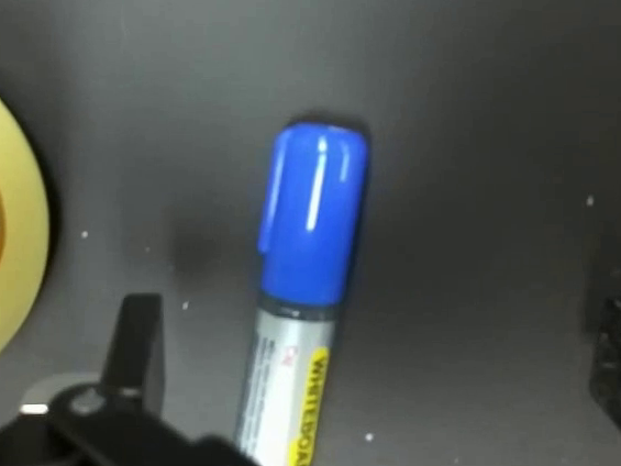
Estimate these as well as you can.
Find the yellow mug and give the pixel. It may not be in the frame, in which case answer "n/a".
n/a
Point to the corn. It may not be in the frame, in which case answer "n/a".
n/a
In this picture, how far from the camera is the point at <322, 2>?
It's roughly 0.173 m from the lens.
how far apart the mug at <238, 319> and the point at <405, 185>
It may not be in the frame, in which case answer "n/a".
n/a
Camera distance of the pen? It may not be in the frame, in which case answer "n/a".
0.170 m or so.
